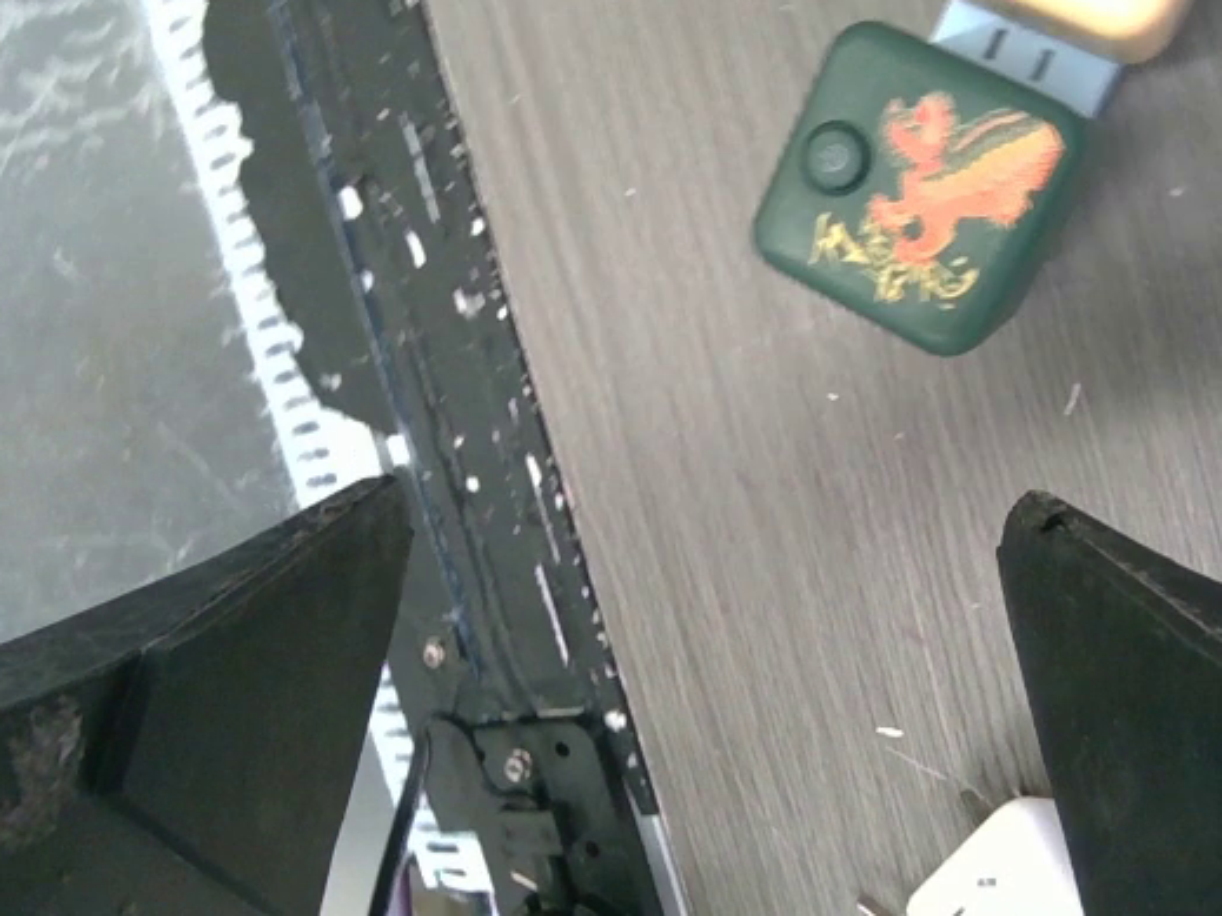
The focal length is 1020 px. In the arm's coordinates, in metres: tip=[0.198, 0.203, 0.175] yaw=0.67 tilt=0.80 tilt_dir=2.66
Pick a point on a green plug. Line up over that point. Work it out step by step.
Green plug: pixel (919, 189)
Going straight down, the gripper lands at: (925, 363)
Gap right in the picture ≈ 0.015 m
Gap up in the picture ≈ 0.048 m
Picture right, in the arm's axes = (cos(yaw), sin(yaw)) = (cos(0.67), sin(0.67)) = (0.784, 0.621)
Picture up, in the arm's axes = (-sin(yaw), cos(yaw)) = (-0.621, 0.784)
Move = gap right * picture right + gap up * picture up = 0.015 * (0.784, 0.621) + 0.048 * (-0.621, 0.784) = (-0.018, 0.047) m
Goal = tip + move = (0.198, 0.203) + (-0.018, 0.047) = (0.180, 0.250) m
Distance to move = sqrt((-0.018)^2 + 0.047^2) = 0.050 m
Lined up already (within 0.02 m)? 0.050 >= 0.02, so no
